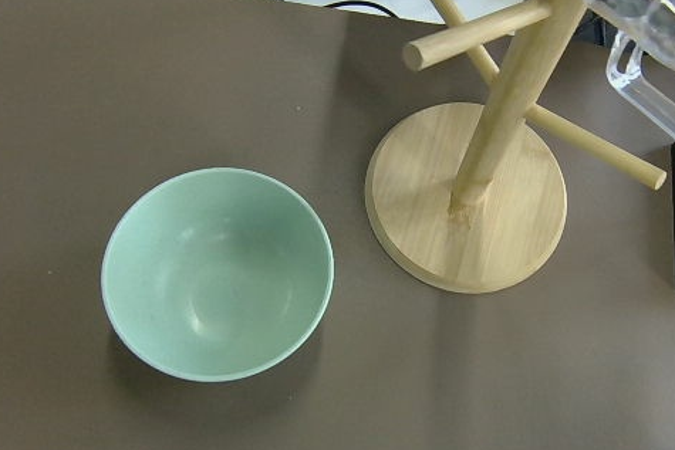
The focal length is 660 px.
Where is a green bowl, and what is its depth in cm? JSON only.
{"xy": [218, 263], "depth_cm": 43.7}
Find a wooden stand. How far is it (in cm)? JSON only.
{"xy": [463, 185], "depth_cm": 44.6}
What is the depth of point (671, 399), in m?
0.460
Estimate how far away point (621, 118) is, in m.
0.529
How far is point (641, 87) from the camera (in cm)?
27.1
